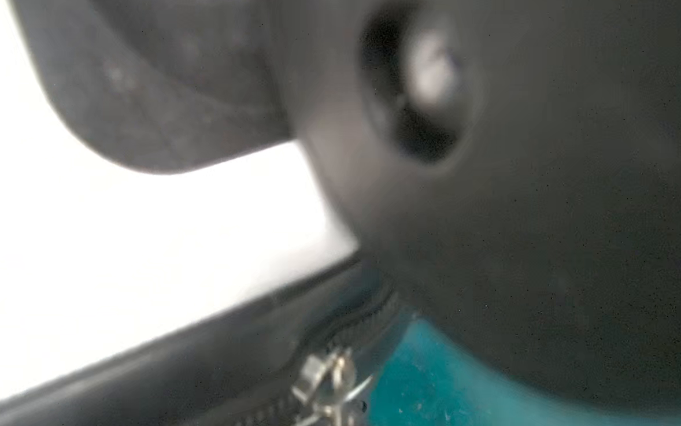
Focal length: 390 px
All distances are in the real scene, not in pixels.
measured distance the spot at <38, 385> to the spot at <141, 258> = 24 mm
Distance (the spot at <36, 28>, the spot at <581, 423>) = 222 mm
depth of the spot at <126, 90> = 69 mm
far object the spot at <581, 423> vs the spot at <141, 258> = the spot at <581, 423>
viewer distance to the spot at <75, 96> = 65 mm
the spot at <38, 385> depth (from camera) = 65 mm
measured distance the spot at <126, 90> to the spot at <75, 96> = 8 mm
